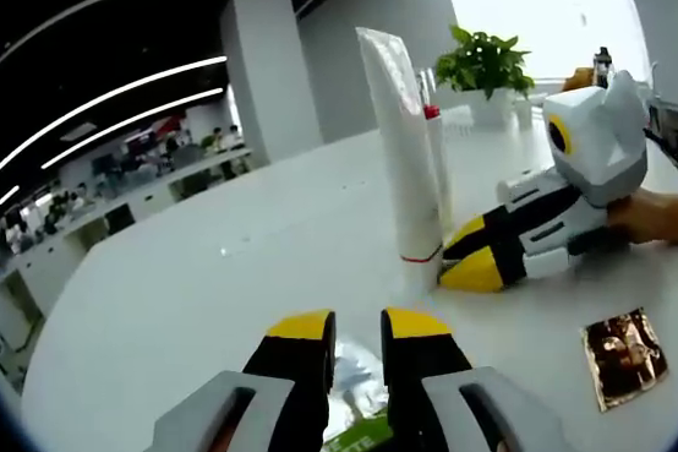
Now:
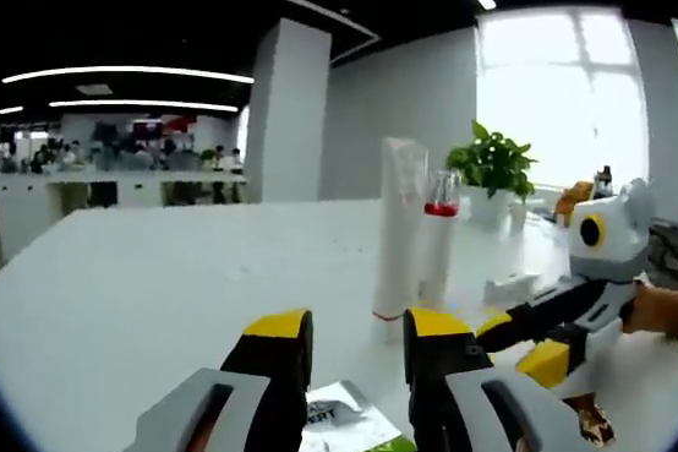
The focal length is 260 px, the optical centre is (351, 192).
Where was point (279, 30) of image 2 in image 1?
[234, 2]
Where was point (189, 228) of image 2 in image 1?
[196, 216]
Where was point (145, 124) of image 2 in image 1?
[138, 139]
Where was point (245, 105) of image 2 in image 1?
[227, 83]
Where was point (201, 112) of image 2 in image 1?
[187, 105]
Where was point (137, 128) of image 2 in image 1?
[132, 145]
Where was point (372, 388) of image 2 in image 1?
hidden
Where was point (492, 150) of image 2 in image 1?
[479, 50]
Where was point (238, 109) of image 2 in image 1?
[222, 89]
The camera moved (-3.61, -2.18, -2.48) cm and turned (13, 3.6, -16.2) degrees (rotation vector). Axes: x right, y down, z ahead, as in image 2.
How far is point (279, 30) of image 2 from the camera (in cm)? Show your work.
Match in image 1: (234, 2)
Lens distortion: too large to triangulate
Depth ≈ 241.9 cm
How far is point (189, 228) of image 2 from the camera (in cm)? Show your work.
Match in image 1: (196, 216)
Lens distortion: too large to triangulate
Depth ≈ 52.1 cm
